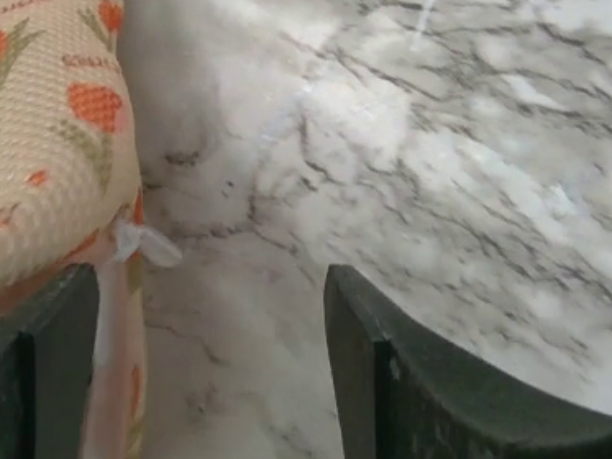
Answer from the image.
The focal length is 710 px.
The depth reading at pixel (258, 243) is 26.1 cm.
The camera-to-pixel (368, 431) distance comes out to 10.9 cm.
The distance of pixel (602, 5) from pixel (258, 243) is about 13.9 cm.
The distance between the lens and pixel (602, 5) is 23.3 cm.
